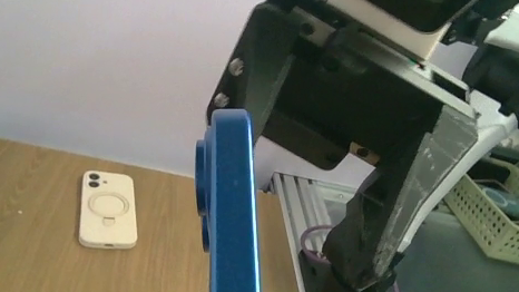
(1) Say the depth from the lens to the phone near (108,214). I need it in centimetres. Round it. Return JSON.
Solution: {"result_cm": 61}
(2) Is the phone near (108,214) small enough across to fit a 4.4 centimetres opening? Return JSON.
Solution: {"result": false}
